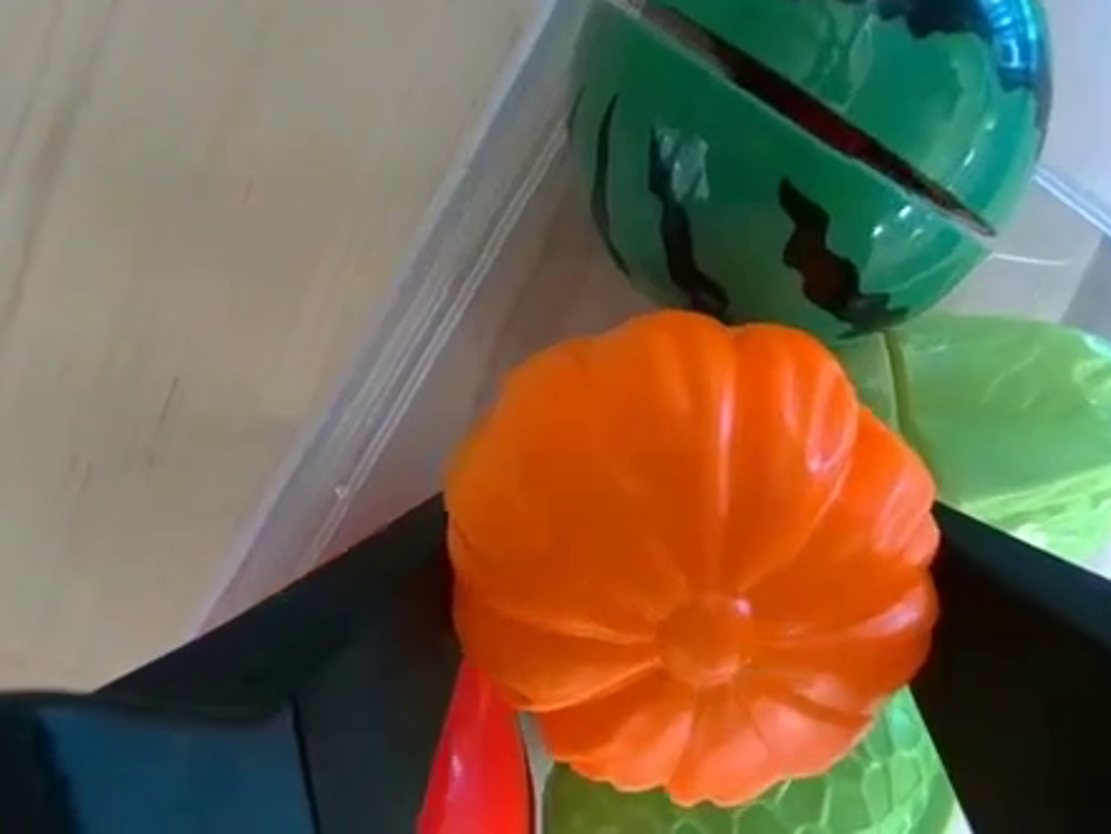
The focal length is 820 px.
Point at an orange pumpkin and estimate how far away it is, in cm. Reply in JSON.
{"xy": [691, 560], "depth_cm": 7.5}
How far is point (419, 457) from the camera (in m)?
0.138
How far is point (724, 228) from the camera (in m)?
0.100
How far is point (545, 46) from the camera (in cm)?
12.7
